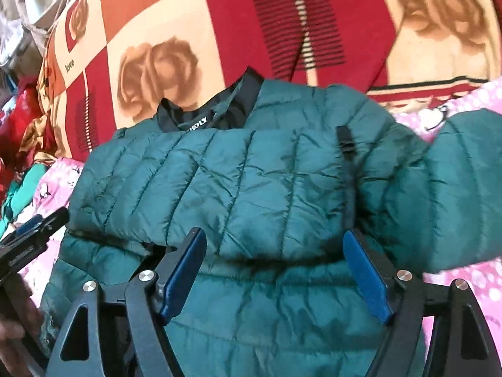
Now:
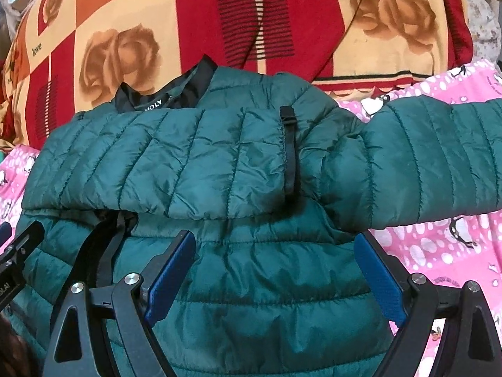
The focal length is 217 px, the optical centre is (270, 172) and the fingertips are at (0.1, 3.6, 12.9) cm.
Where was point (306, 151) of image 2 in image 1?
[366, 181]
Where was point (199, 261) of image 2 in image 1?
[251, 303]
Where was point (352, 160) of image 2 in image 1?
[414, 196]
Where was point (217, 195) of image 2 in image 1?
[271, 235]
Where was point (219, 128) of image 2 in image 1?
[271, 156]
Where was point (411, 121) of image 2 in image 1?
[475, 146]
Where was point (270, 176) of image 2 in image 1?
[329, 216]
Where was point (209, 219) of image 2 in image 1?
[262, 260]
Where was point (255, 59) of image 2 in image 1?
[304, 69]
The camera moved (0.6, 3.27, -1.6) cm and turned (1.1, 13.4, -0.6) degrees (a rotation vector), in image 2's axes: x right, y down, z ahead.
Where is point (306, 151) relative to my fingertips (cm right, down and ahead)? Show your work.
In image 1: (366, 181)
Lens distortion: small
Without the rotation = (366, 181) rotated by (-1.1, -13.4, 0.6) degrees = (310, 185)
Parallax in y = 185 - 151 = 34 px
Pixels from centre = 185 - 172 = 13 px
Depth = (focal length * move down - pixels from centre * move ahead) / parallax = (217 * 3.27 - 13 * (-1.6)) / 34 = (709.59 - (-20.8)) / 34 = 730.39 / 34 = 21.5 cm
Right of the camera = (x - centre x) * depth / focal length = (306 - 270) * 21.5 / 217 = 3.6 cm
Down from the camera = (y - centre y) * depth / focal length = (151 - 172) * 21.5 / 217 = -2.1 cm
From the fingertips = (right, down, depth) - fingertips = (3.6, -2.1, 21.5) - (0.1, 3.6, 12.9) = (3.5, -5.7, 8.6) cm
Is that point where the fingertips would close? no
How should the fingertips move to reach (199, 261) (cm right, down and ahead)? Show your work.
In image 1: (251, 303)
Lens distortion: too large to triangulate
Depth by eye ~ 14.5 cm
Right of the camera ~ -5.3 cm
Down from the camera ~ 6.5 cm
From the fingertips = (right, down, depth) - fingertips = (-5.3, 6.5, 14.5) - (0.1, 3.6, 12.9) = (-5.4, 2.9, 1.6) cm
Is that point where the fingertips would close? no
